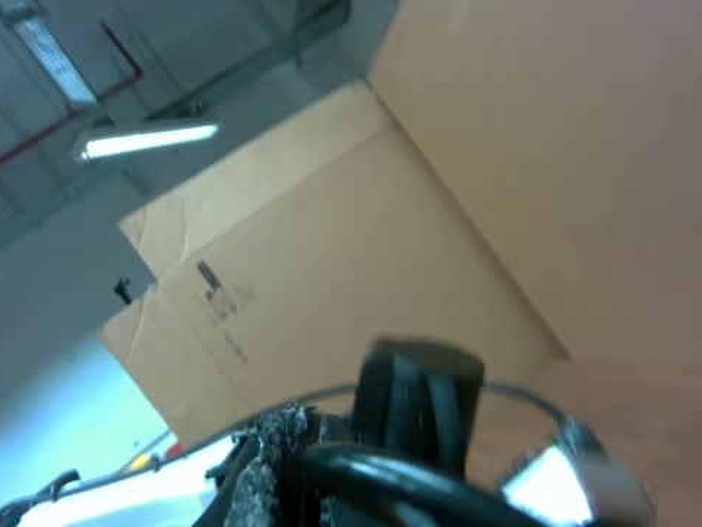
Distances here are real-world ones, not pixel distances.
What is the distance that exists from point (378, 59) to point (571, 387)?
740 millimetres

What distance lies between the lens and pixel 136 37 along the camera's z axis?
284.7 centimetres

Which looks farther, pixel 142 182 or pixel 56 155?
pixel 142 182

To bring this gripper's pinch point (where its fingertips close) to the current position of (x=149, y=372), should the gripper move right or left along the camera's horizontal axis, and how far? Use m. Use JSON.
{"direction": "left", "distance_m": 0.374}

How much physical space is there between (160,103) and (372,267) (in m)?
2.552

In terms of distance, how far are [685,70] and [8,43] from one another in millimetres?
2797

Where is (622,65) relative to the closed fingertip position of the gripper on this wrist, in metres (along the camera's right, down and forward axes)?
(0.315, -0.260, 0.466)

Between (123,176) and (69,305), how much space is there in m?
0.940

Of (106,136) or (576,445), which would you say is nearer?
(576,445)

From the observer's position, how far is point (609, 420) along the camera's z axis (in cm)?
79.0

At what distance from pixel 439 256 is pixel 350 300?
22.6 cm

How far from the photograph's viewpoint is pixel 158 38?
9.512 feet

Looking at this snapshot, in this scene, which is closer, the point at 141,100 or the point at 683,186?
the point at 683,186

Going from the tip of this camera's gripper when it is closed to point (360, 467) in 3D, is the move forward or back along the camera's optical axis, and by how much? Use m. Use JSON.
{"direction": "back", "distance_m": 0.025}

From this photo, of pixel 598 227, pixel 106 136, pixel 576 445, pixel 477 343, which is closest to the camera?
pixel 576 445

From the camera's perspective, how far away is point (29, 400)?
286.8cm

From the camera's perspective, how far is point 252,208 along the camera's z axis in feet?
3.211

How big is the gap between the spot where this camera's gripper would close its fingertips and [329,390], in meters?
0.889

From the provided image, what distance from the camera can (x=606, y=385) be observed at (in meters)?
0.878

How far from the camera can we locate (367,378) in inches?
10.78

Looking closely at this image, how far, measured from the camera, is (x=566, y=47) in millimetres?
601

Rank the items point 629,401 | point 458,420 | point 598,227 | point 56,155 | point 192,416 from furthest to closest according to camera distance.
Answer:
point 56,155 > point 192,416 > point 629,401 > point 598,227 > point 458,420

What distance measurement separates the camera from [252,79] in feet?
11.047

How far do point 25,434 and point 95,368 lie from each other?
1.880 feet

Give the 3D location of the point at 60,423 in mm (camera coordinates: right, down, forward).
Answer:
(-1854, 1024, 2887)

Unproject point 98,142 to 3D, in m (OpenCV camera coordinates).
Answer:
(-1.228, -0.588, 2.212)

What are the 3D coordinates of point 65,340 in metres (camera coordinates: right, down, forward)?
(-1.868, 0.502, 2.958)
